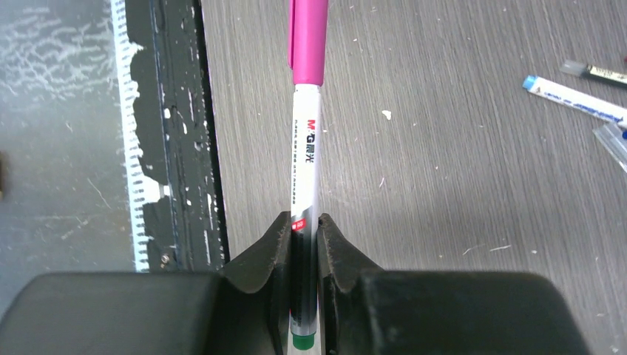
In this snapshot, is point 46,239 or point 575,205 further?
point 46,239

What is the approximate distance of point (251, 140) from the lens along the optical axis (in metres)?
0.352

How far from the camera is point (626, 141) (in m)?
0.238

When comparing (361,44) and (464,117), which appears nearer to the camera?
(464,117)

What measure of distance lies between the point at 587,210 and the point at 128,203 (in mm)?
475

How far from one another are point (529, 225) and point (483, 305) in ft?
0.940

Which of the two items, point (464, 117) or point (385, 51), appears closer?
point (464, 117)

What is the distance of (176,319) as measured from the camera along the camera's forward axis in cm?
3.1

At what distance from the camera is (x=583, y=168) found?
0.831 feet

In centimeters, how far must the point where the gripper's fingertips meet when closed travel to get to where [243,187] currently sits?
21.6

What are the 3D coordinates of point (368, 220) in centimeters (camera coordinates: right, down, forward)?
(5.7, 3.7, 30.8)

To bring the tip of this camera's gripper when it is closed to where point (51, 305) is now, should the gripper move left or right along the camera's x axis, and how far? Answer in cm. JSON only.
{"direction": "left", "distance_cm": 2.3}

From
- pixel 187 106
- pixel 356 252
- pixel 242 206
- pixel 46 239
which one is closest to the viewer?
pixel 356 252

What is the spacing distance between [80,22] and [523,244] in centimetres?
59.5

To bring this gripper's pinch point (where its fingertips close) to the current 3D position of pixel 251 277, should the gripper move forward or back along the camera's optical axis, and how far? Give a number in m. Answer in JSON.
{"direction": "back", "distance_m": 0.073}

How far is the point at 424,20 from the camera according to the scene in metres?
0.297

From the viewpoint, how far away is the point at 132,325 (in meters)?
0.031

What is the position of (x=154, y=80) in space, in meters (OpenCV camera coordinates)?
(-0.192, -0.126, 0.395)

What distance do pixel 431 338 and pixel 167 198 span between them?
397 mm

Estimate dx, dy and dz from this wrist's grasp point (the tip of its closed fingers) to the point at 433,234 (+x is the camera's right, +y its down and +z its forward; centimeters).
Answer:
(11.5, 3.0, 13.9)

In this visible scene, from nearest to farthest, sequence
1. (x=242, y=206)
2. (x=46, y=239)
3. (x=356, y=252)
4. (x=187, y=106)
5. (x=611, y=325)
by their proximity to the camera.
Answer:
(x=356, y=252) → (x=611, y=325) → (x=242, y=206) → (x=187, y=106) → (x=46, y=239)

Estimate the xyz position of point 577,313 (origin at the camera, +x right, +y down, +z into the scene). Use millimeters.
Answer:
(213, 105, 252)

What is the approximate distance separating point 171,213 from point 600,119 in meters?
0.425

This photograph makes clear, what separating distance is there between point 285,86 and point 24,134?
1.386 feet

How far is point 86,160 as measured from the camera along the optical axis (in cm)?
42.8

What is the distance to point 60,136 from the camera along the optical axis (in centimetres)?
44.7

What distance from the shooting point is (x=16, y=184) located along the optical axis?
0.473 metres
